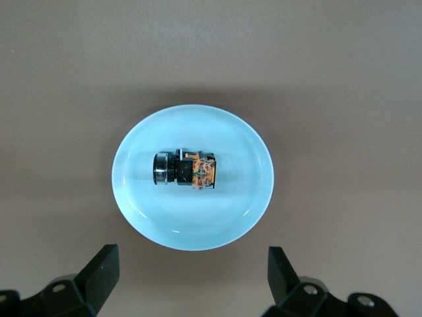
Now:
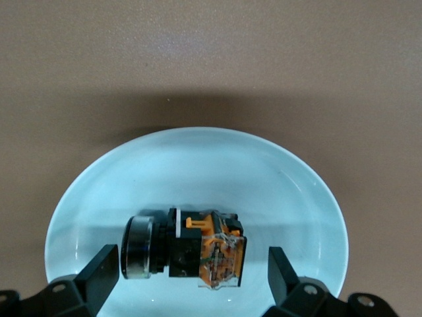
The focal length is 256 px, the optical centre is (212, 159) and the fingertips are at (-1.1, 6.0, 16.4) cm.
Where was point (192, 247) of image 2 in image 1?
[188, 165]
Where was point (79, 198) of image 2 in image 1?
[128, 146]
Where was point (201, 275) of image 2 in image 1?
[193, 181]
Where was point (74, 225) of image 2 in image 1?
[126, 160]
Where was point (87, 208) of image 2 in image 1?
[132, 151]
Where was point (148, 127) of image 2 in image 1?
[164, 105]
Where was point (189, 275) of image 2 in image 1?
[187, 181]
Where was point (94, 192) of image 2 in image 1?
[136, 141]
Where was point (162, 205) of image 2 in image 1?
[172, 148]
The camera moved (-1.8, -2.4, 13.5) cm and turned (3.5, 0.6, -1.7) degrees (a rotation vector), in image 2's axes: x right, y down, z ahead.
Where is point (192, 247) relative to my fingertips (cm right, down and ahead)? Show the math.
Same point in image 1: (188, 165)
Lens distortion: small
Corrected for the turn = (188, 165) rotated by (-3.5, -0.6, 1.7) degrees = (185, 180)
Disparity in y = 180 - 247 = -67 px
Pixels from centre = 180 - 159 = 21 px
Depth = (focal length * move down - pixels from centre * move ahead) / disparity = (256 * (-2.4) - 21 * 13.5) / (-67) = (-614.4 - 283.5) / (-67) = -897.9 / (-67) = 13.4 cm
Right of the camera = (x - centre x) * depth / focal length = (192 - 212) * 13.4 / 256 = -1.0 cm
Down from the camera = (y - centre y) * depth / focal length = (247 - 159) * 13.4 / 256 = 4.6 cm
From the fingertips = (right, down, depth) - fingertips = (-1.0, 4.6, 13.4) - (-1.1, 6.0, 16.4) = (0.1, -1.4, -3.0) cm
Between the fingers? maybe
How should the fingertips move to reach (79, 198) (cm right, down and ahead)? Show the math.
Same point in image 1: (128, 146)
Lens distortion: small
Corrected for the turn = (128, 146) rotated by (-3.5, -0.6, 1.7) degrees = (125, 159)
Disparity in x = 125 - 79 = 46 px
Pixels from centre = 125 - 212 = -87 px
Depth = (focal length * move right - pixels from centre * move ahead) / disparity = (256 * (-1.8) - (-87) * 13.5) / 46 = (-460.8 - (-1174.5)) / 46 = 713.7 / 46 = 15.5 cm
Right of the camera = (x - centre x) * depth / focal length = (79 - 212) * 15.5 / 256 = -8.1 cm
Down from the camera = (y - centre y) * depth / focal length = (198 - 159) * 15.5 / 256 = 2.4 cm
From the fingertips = (right, down, depth) - fingertips = (-8.1, 2.4, 15.5) - (-1.1, 6.0, 16.4) = (-7.0, -3.6, -0.9) cm
Between the fingers? no
